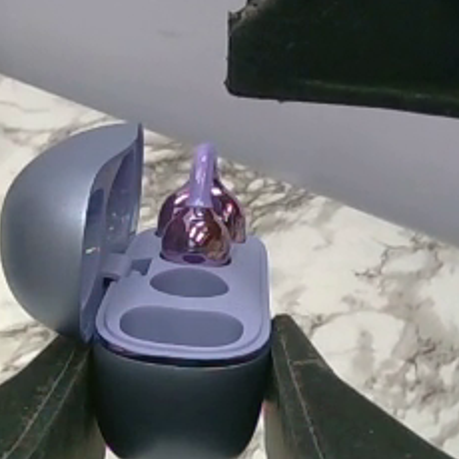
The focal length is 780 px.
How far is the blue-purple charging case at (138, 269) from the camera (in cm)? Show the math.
Actual size ~ 5.4 cm
Edges: (60, 144), (246, 442)
Apparent size = sqrt((246 - 60)**2 + (442 - 144)**2) = 351 px
Distance from the camera = focal length * actual size / apparent size = 780 * 5.4 / 351 = 12.0 cm
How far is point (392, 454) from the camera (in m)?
0.082
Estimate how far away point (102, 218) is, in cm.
12.2
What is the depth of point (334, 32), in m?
0.134
